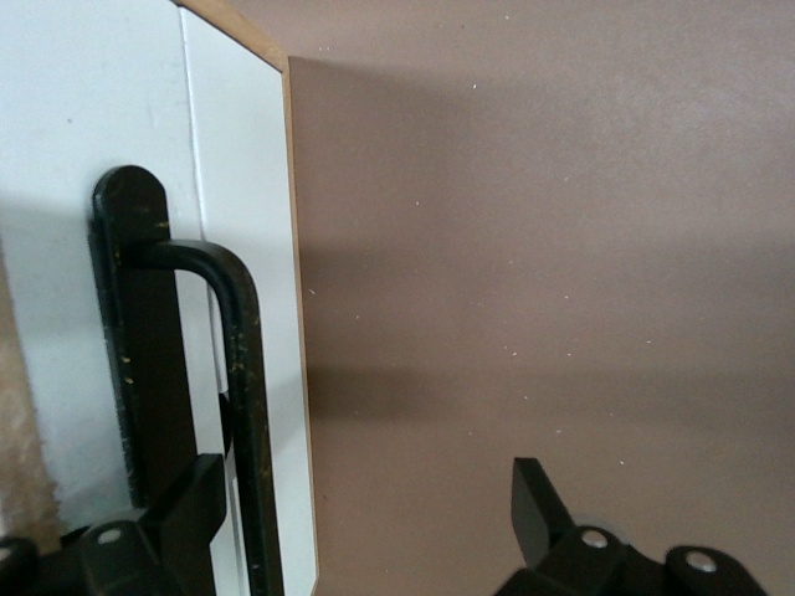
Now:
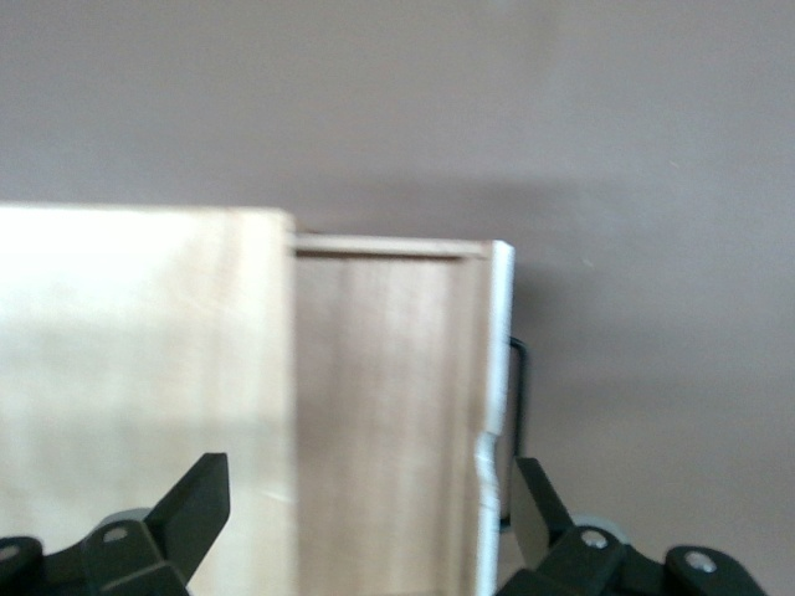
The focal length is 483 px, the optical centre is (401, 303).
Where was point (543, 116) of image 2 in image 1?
out of view
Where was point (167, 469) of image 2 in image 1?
out of view
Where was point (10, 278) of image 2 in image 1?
out of view
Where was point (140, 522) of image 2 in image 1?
on the gripper
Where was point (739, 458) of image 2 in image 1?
out of view
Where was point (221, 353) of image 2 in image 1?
out of view
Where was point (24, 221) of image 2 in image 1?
out of view
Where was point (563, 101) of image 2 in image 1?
out of view
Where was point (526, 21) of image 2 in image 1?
out of view
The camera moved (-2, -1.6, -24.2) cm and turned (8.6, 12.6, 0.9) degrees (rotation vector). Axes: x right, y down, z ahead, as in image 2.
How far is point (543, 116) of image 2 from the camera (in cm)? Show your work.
Same point in image 1: out of view, so can't triangulate
Depth by eye ≈ 52.7 cm
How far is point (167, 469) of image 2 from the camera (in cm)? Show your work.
Same point in image 1: out of view, so can't triangulate
Depth by eye ≈ 30.5 cm
